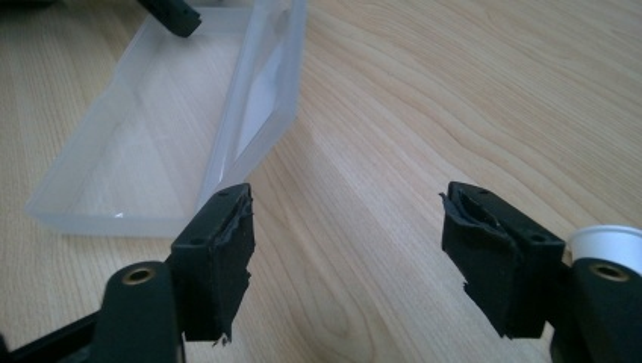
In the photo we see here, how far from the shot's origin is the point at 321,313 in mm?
129

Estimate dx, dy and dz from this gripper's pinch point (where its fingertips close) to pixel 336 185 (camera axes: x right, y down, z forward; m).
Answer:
(-0.001, -0.005, 0.053)

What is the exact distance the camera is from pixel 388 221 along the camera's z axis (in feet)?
0.503

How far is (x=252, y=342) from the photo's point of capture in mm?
123

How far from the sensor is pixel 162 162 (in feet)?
0.569

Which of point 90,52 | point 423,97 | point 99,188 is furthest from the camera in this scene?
point 90,52

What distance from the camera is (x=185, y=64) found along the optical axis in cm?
22.3

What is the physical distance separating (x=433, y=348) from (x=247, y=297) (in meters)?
0.074

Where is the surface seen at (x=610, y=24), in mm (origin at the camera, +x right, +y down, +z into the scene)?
(228, -123, 257)

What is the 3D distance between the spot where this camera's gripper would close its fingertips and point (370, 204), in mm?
49

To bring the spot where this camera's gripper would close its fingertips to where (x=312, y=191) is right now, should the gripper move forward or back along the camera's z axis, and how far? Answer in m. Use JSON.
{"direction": "forward", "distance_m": 0.051}

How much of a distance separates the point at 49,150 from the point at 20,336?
0.323ft

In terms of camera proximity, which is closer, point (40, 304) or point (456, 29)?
point (40, 304)

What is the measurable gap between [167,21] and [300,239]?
0.592ft

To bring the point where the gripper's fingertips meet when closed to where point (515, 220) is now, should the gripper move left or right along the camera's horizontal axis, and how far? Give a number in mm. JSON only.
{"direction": "right", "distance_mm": 35}

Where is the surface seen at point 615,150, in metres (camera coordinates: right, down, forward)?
(0.163, -0.017, 0.181)

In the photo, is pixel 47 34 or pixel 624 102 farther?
pixel 47 34

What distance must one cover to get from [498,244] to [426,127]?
0.127 meters

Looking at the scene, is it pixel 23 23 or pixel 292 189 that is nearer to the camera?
pixel 292 189

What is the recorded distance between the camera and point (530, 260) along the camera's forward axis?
0.066 meters

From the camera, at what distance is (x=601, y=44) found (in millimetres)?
241

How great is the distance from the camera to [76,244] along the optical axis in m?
0.146

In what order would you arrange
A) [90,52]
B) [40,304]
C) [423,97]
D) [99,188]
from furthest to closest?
[90,52]
[423,97]
[99,188]
[40,304]

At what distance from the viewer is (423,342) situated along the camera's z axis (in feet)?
0.405

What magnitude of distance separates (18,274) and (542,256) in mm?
187

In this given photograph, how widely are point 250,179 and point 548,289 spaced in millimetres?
131

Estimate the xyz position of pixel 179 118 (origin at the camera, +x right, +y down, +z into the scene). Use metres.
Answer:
(-0.083, -0.037, 0.192)
